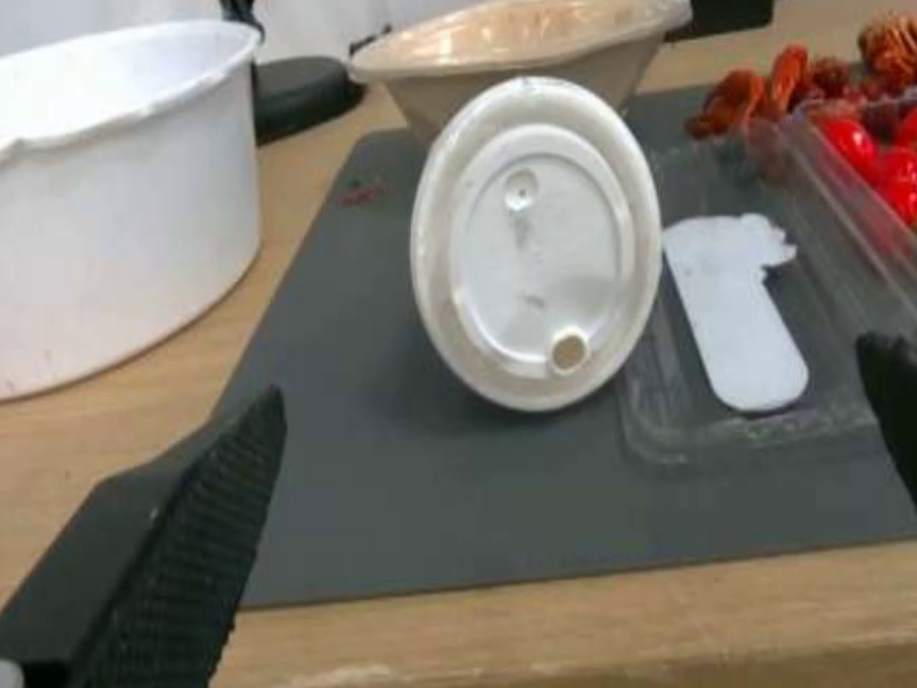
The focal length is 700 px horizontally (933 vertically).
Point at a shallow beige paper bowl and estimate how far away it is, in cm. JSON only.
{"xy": [425, 71], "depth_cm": 38.4}
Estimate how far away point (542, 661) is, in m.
0.184
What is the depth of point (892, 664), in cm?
17.5
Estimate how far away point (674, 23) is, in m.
0.398
